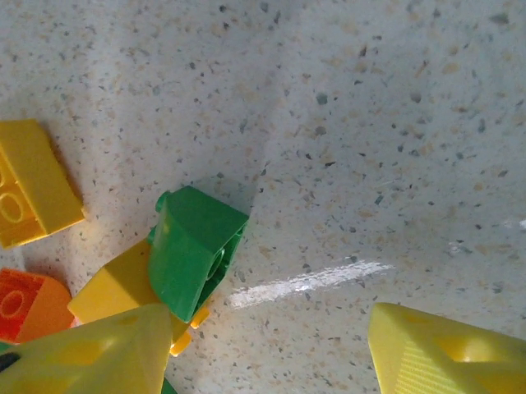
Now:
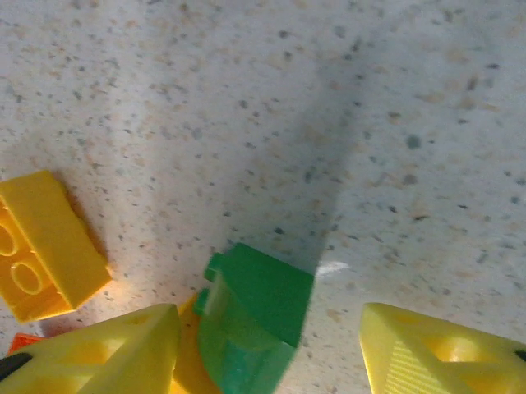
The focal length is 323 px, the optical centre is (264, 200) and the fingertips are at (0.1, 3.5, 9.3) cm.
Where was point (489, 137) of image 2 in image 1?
[378, 95]
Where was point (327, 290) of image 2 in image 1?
[259, 229]
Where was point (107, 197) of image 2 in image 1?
[83, 145]
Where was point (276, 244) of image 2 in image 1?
[218, 187]
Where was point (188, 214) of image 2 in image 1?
[149, 161]
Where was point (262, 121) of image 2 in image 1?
[206, 80]
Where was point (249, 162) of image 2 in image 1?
[197, 115]
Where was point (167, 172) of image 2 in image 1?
[132, 124]
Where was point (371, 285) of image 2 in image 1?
[294, 224]
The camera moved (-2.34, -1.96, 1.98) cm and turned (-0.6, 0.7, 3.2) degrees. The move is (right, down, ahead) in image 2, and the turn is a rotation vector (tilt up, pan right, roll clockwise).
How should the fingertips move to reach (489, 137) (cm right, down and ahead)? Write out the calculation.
Match in image 1: (378, 95)
Lens distortion: small
Corrected for the turn = (378, 95) rotated by (0.6, -0.7, -3.2) degrees = (368, 86)
Parallax in x = 368 − 489 = -121 px
Pixels from centre = 368 − 264 = 104 px
Depth = (focal length × move right − pixels from centre × move ahead) ÷ parallax = (323 × (-2.34) − 104 × 1.98) ÷ (-121) = (-755.82 − 205.92) ÷ (-121) = -961.74 ÷ (-121) = 7.9 cm
Right of the camera = (x − centre x) × depth ÷ focal length = (489 − 264) × 7.9 ÷ 323 = 5.5 cm
Down from the camera = (y − centre y) × depth ÷ focal length = (137 − 200) × 7.9 ÷ 323 = -1.5 cm
Offset = (right, down, depth) − fingertips = (5.5, -1.5, 7.9) − (0.1, 3.5, 9.3) = (5.4, -5.0, -1.4) cm
Between the fingers? no
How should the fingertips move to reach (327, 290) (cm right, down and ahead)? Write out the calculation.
Match in image 1: (259, 229)
Lens distortion: small
Corrected for the turn = (259, 229) rotated by (0.6, -0.7, -3.2) degrees = (257, 226)
Parallax in x = 257 − 327 = -70 px
Pixels from centre = 257 − 264 = -7 px
Depth = (focal length × move right − pixels from centre × move ahead) ÷ parallax = (323 × (-2.34) − (-7) × 1.98) ÷ (-70) = (-755.82 − (-13.86)) ÷ (-70) = -741.96 ÷ (-70) = 10.6 cm
Right of the camera = (x − centre x) × depth ÷ focal length = (327 − 264) × 10.6 ÷ 323 = 2.1 cm
Down from the camera = (y − centre y) × depth ÷ focal length = (290 − 200) × 10.6 ÷ 323 = 3.0 cm
Offset = (right, down, depth) − fingertips = (2.1, 3.0, 10.6) − (0.1, 3.5, 9.3) = (2.0, -0.5, 1.3) cm
Between the fingers? maybe
